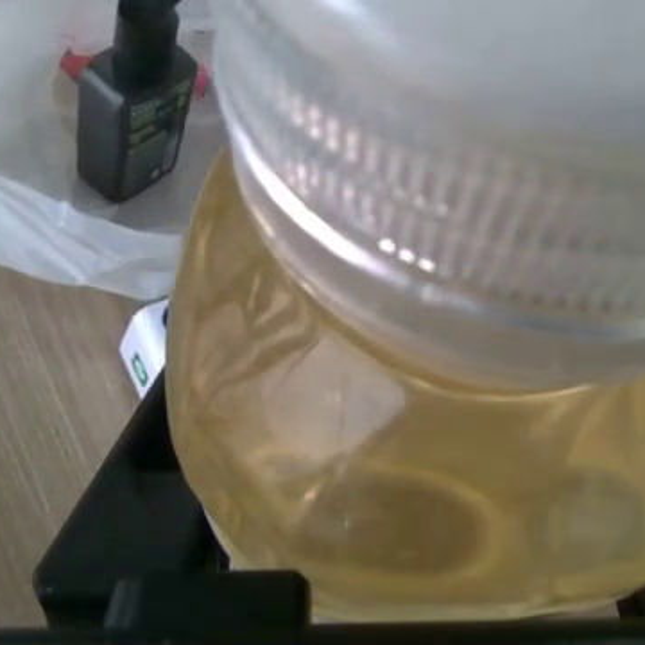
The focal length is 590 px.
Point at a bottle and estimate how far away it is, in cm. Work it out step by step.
Position in the image: (135, 83)
Endpoints: (80, 97), (189, 103)
Span in the image = sqrt((189 - 80)**2 + (103 - 97)**2) = 109 px
True span ~ 6.3 cm
Depth = focal length * true span / span in the image = 590 * 6.3 / 109 = 34.1 cm
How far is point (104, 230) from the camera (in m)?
0.302
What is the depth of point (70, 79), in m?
0.395
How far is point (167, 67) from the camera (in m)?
0.328
